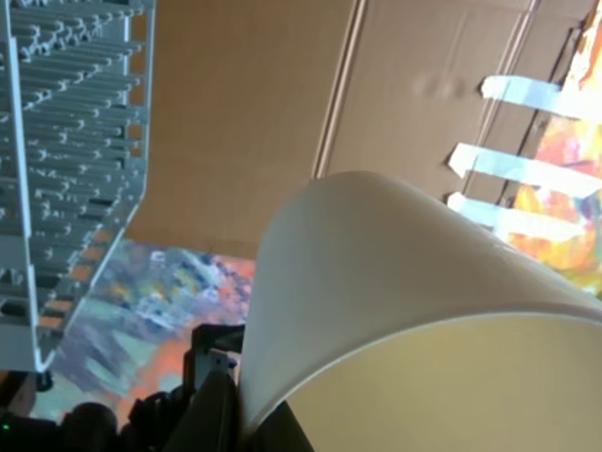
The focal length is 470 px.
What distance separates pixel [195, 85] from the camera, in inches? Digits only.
35.1

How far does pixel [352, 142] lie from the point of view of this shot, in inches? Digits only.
38.3

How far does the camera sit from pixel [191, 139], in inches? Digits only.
36.7

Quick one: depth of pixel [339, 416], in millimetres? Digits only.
113

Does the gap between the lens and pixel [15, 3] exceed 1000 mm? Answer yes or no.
no

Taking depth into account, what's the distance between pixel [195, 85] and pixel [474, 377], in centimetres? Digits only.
87.4

